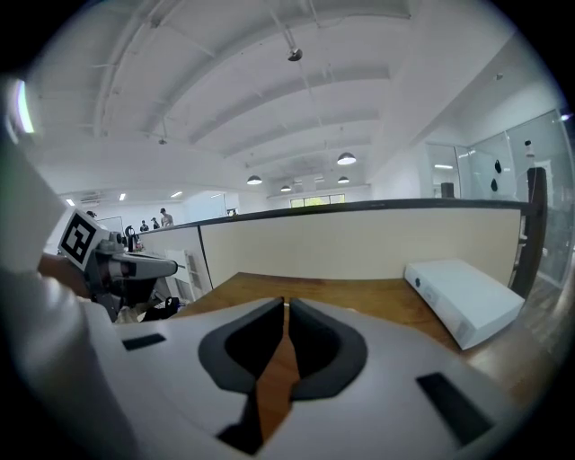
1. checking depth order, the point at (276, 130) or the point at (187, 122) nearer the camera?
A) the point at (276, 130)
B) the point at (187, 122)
B
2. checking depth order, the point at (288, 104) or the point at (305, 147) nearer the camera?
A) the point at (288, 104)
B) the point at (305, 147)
A
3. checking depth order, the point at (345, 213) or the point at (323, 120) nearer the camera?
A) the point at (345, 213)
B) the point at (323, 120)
A
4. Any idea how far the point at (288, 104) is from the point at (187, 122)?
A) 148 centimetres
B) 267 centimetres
B
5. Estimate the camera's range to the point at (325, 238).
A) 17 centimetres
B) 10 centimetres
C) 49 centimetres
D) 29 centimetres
C
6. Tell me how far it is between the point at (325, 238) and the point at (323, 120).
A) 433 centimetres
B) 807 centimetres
A
